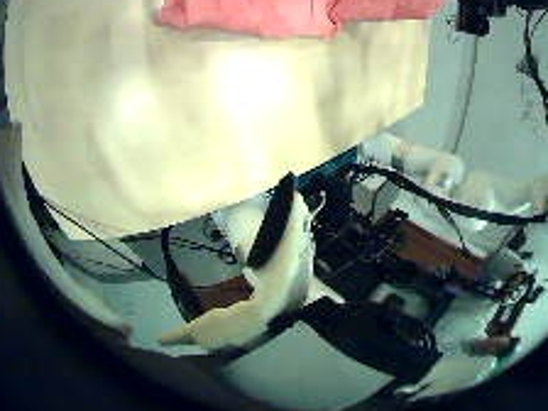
distance from camera to the surface at [304, 37] ... 8.3 inches
nearest to cam (the surface at [453, 84]|the surface at [326, 86]) ... the surface at [326, 86]
closer to camera (the surface at [209, 47] vs the surface at [170, 192]) ... the surface at [209, 47]
depth reading for the surface at [179, 50] ... 7.0 inches
the surface at [326, 86] distance from the surface at [179, 50] ... 10.9 inches
the surface at [316, 8] distance from the surface at [170, 192] ... 15.7 inches
